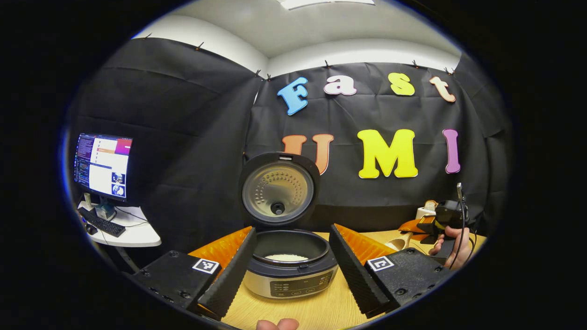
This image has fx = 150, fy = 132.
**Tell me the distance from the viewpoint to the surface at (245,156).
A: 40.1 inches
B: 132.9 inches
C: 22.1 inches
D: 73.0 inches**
A: 40.1 inches

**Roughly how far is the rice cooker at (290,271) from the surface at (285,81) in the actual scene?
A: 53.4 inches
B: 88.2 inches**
A: 53.4 inches

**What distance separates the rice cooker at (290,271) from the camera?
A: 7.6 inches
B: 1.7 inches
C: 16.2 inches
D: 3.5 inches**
A: 7.6 inches

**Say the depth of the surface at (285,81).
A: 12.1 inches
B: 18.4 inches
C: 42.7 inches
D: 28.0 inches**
C: 42.7 inches

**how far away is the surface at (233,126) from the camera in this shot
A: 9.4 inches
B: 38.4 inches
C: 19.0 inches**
B: 38.4 inches

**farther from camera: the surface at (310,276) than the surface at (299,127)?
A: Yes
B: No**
B: No

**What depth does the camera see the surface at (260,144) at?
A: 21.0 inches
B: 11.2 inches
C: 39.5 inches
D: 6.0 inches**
C: 39.5 inches

